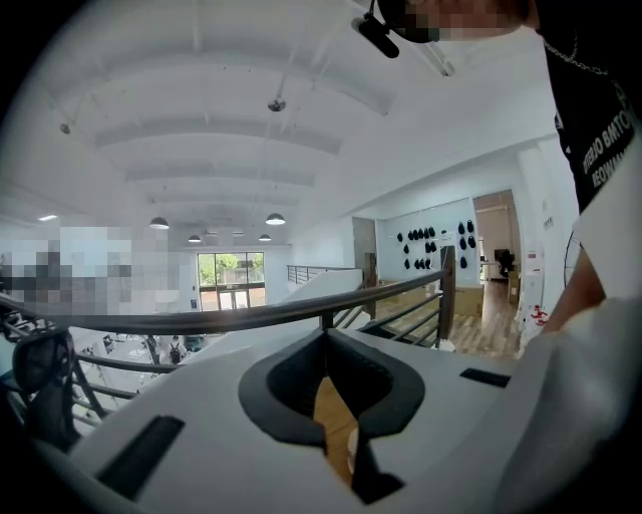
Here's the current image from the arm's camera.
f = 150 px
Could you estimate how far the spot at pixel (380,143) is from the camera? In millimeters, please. Its depth is about 2060 mm.
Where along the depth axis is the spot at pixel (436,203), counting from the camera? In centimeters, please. Roughly 283.4 cm.
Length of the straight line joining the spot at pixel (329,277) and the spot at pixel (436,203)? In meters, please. That's roughly 2.922 m.
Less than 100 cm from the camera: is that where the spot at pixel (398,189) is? nope
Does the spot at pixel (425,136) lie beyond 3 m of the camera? nope
